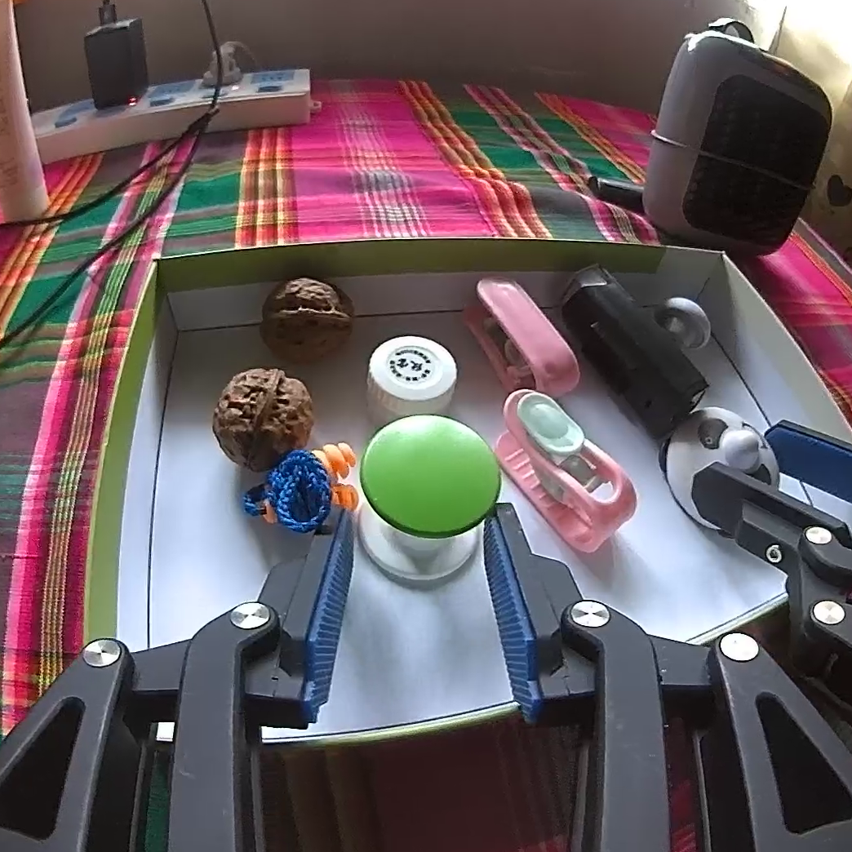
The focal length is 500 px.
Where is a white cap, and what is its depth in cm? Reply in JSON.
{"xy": [414, 375], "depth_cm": 15.1}
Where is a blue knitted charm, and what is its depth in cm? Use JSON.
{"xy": [293, 493], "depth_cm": 12.3}
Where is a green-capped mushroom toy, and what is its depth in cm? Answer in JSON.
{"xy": [428, 476], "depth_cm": 11.6}
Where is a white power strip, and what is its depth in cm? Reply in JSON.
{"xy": [173, 108], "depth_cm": 28.6}
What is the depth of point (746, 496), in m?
0.120
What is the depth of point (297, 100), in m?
0.307
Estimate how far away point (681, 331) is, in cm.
18.6
